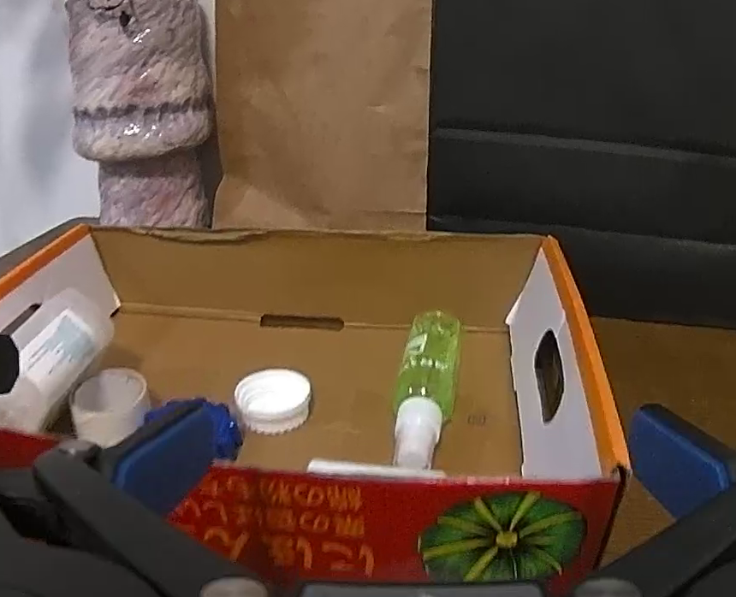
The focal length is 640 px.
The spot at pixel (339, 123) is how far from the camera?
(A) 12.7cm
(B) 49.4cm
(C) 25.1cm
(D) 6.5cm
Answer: (B) 49.4cm
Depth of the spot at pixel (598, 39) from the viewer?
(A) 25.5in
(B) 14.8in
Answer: (B) 14.8in
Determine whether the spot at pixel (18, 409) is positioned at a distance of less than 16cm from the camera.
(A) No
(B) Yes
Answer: (A) No
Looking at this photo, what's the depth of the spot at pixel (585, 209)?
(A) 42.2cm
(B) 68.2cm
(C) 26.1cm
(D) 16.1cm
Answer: (A) 42.2cm
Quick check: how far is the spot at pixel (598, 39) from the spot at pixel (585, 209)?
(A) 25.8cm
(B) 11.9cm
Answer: (B) 11.9cm
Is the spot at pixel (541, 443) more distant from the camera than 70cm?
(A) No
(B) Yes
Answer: (A) No
